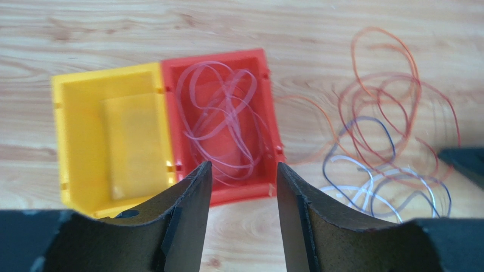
Query: The gripper tips — how far from the red plastic bin located at (252, 188) in m? Number only.
Result: 0.160
Query: In the left-right direction, how far is the yellow bin located at (116, 170) from the fingers in m? Number only. Use signs: + is right.
Result: -0.178
Query: If the end effector travels 0.08 m straight along where it's pointed, does it stop short of the yellow bin located at (116, 170)?
Result: yep
